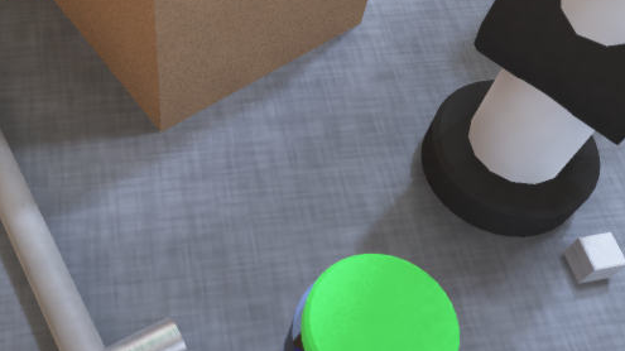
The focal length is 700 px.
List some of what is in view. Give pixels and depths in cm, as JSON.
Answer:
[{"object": "hammer", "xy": [46, 275], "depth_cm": 41.6}, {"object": "block", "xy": [595, 258], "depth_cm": 48.6}]

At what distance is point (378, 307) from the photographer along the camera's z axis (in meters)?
0.309

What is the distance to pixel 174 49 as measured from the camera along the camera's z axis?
0.453 metres

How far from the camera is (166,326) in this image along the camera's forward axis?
1.351ft

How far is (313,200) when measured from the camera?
504 millimetres

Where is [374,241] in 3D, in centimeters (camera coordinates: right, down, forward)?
(4.2, 4.6, 49.4)

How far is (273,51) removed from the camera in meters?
0.539

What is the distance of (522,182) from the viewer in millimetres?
495

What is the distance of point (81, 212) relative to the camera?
1.542ft

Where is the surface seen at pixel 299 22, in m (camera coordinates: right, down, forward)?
(-0.010, -0.115, 0.534)

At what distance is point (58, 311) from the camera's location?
406mm
